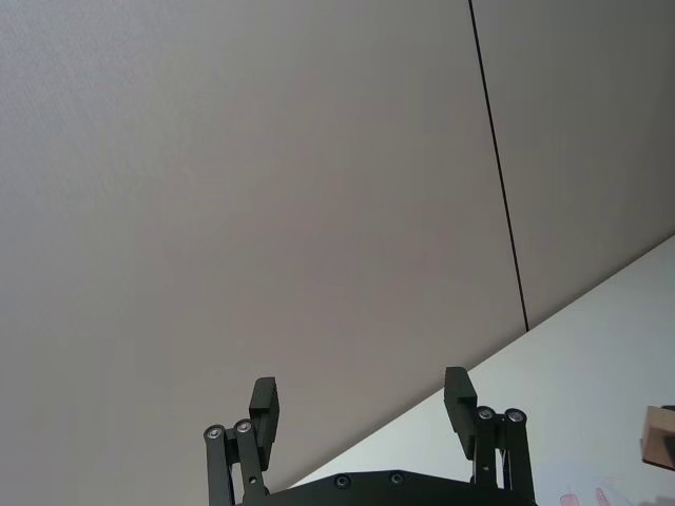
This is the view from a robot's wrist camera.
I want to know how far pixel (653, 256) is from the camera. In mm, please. 580
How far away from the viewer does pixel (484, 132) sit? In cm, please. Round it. 44
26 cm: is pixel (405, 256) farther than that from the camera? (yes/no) yes
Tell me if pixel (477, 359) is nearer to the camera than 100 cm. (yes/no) yes
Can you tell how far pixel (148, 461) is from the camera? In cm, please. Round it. 35
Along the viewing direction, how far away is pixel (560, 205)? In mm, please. 507
